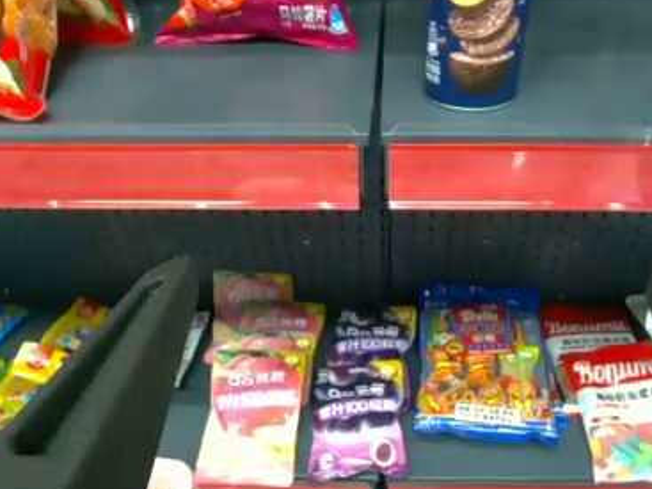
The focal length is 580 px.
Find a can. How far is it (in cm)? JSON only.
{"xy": [477, 2], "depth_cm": 33.8}
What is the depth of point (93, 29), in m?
0.49
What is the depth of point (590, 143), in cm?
34.2
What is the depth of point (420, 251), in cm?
77.3
